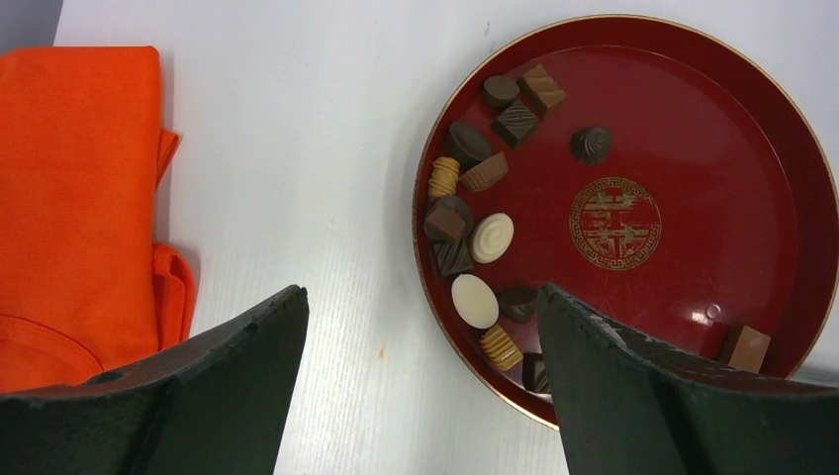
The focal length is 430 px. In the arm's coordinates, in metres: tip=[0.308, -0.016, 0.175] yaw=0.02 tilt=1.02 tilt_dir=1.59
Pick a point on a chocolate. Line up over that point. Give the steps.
Chocolate: pixel (513, 124)
Spot straight below the gripper: (421, 295)
Error right in the image ≈ 0.067 m
Error up in the image ≈ 0.122 m
Image right, in the arm's axes = (cos(yaw), sin(yaw)) = (cos(0.02), sin(0.02)) = (1.000, 0.020)
Image up, in the arm's axes = (-sin(yaw), cos(yaw)) = (-0.020, 1.000)
Move = error right × image right + error up × image up = 0.067 × (1.000, 0.020) + 0.122 × (-0.020, 1.000) = (0.065, 0.123) m
Goal = tip + move = (0.308, -0.016) + (0.065, 0.123) = (0.373, 0.107) m
Distance to move = √(0.065² + 0.123²) = 0.139 m
Lined up before moving (within 0.02 m)? 0.139 ≥ 0.02, so no
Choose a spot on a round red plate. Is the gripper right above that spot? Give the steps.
Round red plate: pixel (714, 165)
Spot straight below the gripper: (421, 295)
Error right in the image ≈ 0.226 m
Error up in the image ≈ 0.097 m
Image right, in the arm's axes = (cos(yaw), sin(yaw)) = (cos(0.02), sin(0.02)) = (1.000, 0.020)
Image up, in the arm's axes = (-sin(yaw), cos(yaw)) = (-0.020, 1.000)
Move = error right × image right + error up × image up = 0.226 × (1.000, 0.020) + 0.097 × (-0.020, 1.000) = (0.224, 0.102) m
Goal = tip + move = (0.308, -0.016) + (0.224, 0.102) = (0.532, 0.086) m
Distance to move = √(0.224² + 0.102²) = 0.246 m
Lined up (within 0.02 m)? 0.246 ≥ 0.02, so no
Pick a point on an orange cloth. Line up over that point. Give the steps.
Orange cloth: pixel (97, 289)
Spot straight below the gripper: (421, 295)
Error right in the image ≈ -0.219 m
Error up in the image ≈ 0.004 m
Image right, in the arm's axes = (cos(yaw), sin(yaw)) = (cos(0.02), sin(0.02)) = (1.000, 0.020)
Image up, in the arm's axes = (-sin(yaw), cos(yaw)) = (-0.020, 1.000)
Move = error right × image right + error up × image up = -0.219 × (1.000, 0.020) + 0.004 × (-0.020, 1.000) = (-0.219, 0.000) m
Goal = tip + move = (0.308, -0.016) + (-0.219, 0.000) = (0.089, -0.016) m
Distance to move = √((-0.219)² + 0.000²) = 0.219 m
Lined up before moving (within 0.02 m)? 0.219 ≥ 0.02, so no
